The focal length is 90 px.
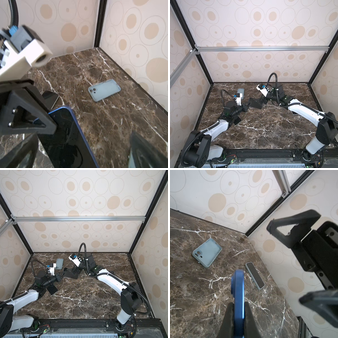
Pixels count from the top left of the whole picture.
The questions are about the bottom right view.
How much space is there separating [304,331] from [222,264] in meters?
0.635

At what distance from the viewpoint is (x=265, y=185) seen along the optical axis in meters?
0.591

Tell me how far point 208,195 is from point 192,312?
1.518ft

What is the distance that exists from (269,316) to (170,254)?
457 millimetres

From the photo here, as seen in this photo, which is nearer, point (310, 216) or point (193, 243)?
point (310, 216)

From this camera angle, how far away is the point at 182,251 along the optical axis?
27.6 centimetres

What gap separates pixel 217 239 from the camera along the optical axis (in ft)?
1.516

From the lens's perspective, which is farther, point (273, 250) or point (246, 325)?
point (273, 250)

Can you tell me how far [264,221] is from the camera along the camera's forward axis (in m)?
0.848

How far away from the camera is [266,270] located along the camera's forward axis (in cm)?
73.3

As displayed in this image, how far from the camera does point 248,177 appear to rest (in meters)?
0.485

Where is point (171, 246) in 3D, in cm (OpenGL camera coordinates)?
(-25.7, 2.1, -25.4)

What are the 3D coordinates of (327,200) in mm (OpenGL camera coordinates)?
(440, 309, -666)

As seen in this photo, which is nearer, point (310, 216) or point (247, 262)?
point (310, 216)

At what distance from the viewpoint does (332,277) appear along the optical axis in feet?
0.493

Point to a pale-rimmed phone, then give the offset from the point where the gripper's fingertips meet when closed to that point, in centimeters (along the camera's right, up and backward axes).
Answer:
(255, 275), offset (2.0, -6.2, -44.5)

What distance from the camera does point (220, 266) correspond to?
374mm

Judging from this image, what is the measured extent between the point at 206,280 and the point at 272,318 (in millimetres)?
349
